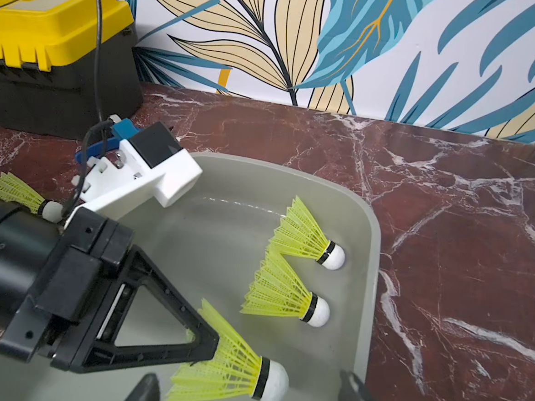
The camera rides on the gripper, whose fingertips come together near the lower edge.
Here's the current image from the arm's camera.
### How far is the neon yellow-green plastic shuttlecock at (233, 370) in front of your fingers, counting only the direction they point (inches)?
Estimated 3.1 in.

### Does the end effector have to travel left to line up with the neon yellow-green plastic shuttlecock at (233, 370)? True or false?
True.

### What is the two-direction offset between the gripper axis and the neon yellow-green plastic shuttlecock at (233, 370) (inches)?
The gripper should go 0.4 in to the left and 3.6 in down.

